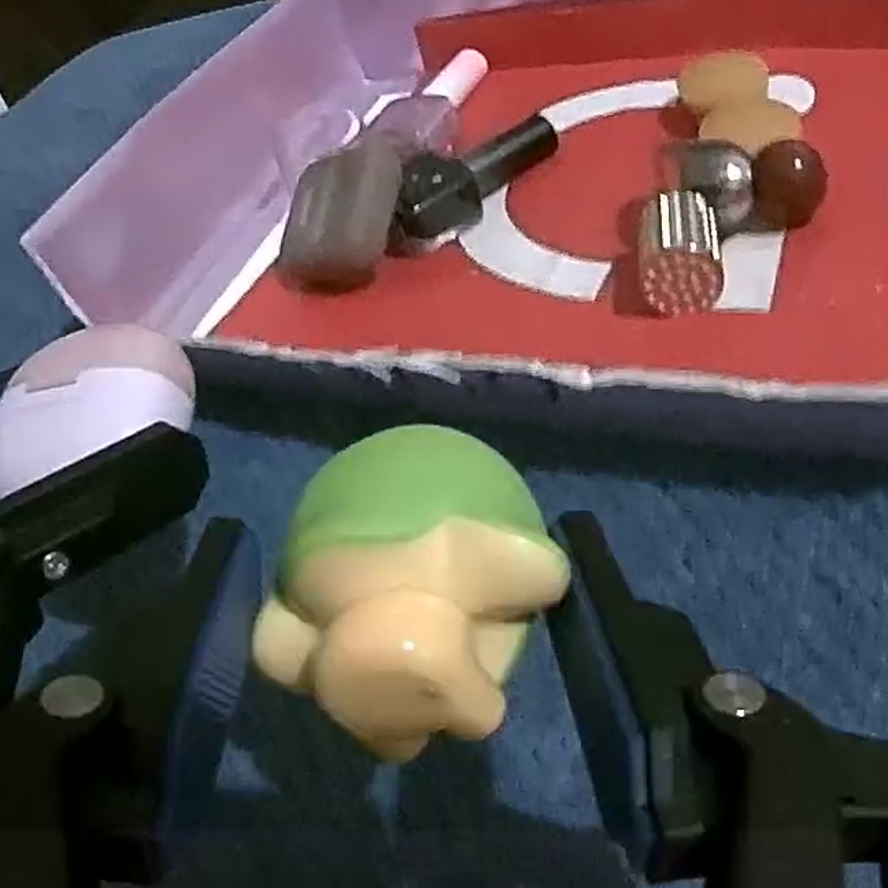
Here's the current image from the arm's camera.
In the horizontal range covered by the dark red ball at pixel (787, 173) and the green-capped toy at pixel (421, 562), is the dark red ball at pixel (787, 173) at the left or right end?
Right.
Which direction should the dark red ball at pixel (787, 173) be nudged, left or right, to bring it sideways toward the green-capped toy at pixel (421, 562) in the picture?
Left.
Is the sign of range_to(the dark red ball at pixel (787, 173)) minus range_to(the green-capped toy at pixel (421, 562)) negative or positive?
Positive.
Using a camera frame where z increases straight out from the lens, is the z value of the dark red ball at pixel (787, 173) smaller than that of the green-capped toy at pixel (421, 562)?
No.
